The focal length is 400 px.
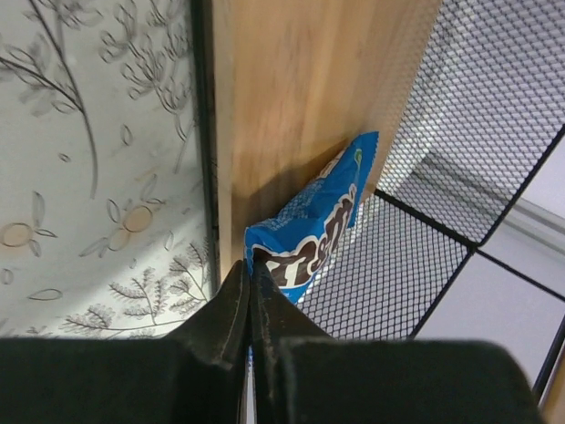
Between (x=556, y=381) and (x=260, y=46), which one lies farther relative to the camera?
(x=556, y=381)

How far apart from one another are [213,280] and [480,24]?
0.298 meters

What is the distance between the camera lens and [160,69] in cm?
11.2

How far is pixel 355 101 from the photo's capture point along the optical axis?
0.624 ft

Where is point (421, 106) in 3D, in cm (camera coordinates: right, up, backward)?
(11.4, 8.7, -33.5)

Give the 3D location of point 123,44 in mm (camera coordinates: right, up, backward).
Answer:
(-41, 43, -99)

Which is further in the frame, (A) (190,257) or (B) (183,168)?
(A) (190,257)

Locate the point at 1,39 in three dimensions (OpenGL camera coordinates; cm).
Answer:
(-5.8, 3.6, -7.6)

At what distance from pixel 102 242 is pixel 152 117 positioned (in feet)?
0.152

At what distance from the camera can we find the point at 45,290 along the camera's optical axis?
121 mm

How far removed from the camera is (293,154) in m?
0.170

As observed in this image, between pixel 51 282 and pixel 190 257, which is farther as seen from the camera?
pixel 190 257

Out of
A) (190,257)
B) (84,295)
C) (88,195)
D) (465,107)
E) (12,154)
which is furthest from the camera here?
(465,107)

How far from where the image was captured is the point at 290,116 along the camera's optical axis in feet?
0.499

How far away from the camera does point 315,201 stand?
6.68 inches

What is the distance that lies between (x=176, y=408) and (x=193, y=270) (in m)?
0.162

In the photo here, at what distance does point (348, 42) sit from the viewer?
0.158m

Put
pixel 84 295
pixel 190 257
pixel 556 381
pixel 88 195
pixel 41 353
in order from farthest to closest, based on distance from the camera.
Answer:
1. pixel 556 381
2. pixel 190 257
3. pixel 84 295
4. pixel 88 195
5. pixel 41 353

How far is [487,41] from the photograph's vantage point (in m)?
0.351

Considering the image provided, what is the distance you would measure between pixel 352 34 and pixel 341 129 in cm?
4.7

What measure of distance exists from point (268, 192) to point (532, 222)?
41.2 centimetres

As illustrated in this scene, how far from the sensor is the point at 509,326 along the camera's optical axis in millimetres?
425

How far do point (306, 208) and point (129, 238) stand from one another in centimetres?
7.1
